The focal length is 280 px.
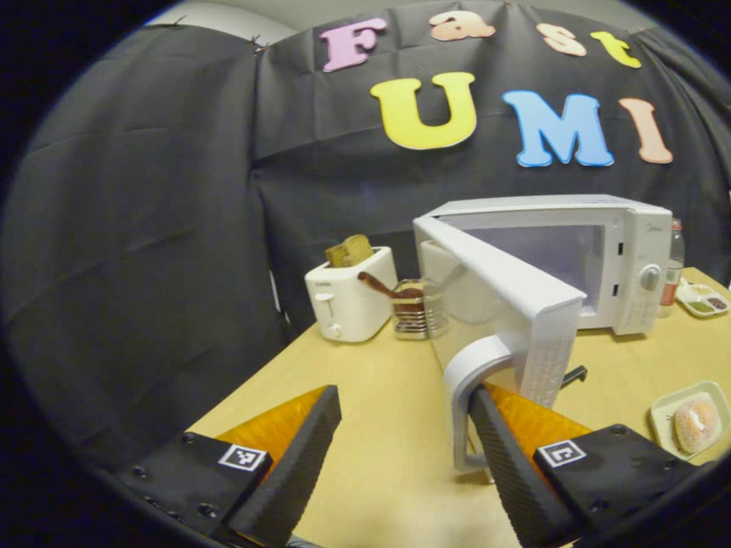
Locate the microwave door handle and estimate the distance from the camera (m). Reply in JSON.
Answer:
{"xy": [464, 385], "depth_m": 0.125}

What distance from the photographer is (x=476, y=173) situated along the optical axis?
72.0 cm

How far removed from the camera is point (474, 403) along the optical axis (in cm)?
12.3

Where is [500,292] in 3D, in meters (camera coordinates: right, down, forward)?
(0.070, 0.011, 0.129)

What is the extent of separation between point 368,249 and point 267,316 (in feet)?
1.750

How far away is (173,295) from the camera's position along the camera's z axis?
2.181ft

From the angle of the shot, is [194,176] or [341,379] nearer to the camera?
[341,379]

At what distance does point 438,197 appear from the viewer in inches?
30.63

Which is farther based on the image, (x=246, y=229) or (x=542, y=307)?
(x=246, y=229)

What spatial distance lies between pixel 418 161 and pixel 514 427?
0.827 meters

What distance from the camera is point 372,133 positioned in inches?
30.06

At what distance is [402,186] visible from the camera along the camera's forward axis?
0.797 meters

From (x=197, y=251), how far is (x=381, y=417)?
74.0cm

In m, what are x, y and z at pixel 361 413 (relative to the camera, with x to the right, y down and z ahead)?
(-0.013, 0.241, 0.364)

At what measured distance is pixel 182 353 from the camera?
668 millimetres

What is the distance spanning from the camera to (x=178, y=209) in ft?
2.193

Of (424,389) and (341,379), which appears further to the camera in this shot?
(341,379)

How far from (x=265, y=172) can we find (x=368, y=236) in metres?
0.481
